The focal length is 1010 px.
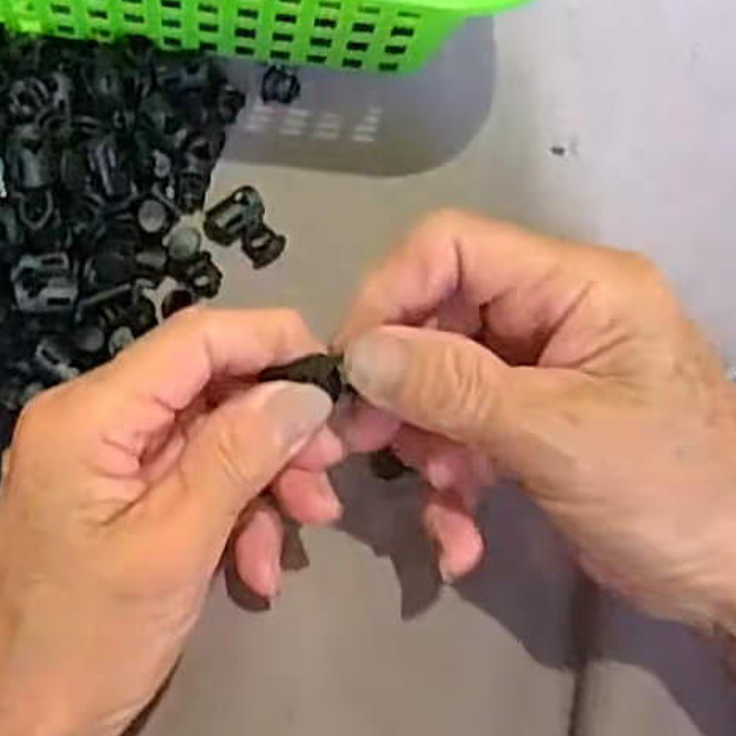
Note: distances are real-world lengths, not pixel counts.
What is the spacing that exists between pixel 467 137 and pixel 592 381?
0.518ft

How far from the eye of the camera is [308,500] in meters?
0.268

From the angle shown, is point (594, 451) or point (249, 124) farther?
point (249, 124)

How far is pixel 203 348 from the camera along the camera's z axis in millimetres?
248

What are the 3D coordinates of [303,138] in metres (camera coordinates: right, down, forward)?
(-0.024, -0.084, 0.366)

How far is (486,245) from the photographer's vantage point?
0.257 m

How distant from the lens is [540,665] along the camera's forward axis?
305 mm

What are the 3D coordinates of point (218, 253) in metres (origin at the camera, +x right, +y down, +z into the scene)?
(-0.052, -0.040, 0.342)

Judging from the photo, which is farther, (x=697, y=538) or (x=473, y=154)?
(x=473, y=154)

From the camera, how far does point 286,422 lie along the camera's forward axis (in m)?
0.252

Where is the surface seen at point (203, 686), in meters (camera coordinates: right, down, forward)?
(-0.046, 0.086, 0.286)

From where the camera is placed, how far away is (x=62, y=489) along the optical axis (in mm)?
229

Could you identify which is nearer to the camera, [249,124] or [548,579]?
[548,579]

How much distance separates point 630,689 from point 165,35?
0.819 feet

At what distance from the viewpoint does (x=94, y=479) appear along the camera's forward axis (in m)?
0.230

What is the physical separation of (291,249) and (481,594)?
12.7 cm

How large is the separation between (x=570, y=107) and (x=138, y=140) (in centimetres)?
16.1

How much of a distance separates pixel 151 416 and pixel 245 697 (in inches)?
3.54

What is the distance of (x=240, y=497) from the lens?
0.246m

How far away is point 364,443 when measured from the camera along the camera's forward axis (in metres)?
0.269

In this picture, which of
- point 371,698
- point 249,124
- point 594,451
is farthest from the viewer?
point 249,124

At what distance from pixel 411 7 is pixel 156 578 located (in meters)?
0.195

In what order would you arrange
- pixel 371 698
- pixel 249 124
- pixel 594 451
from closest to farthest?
pixel 594 451 < pixel 371 698 < pixel 249 124
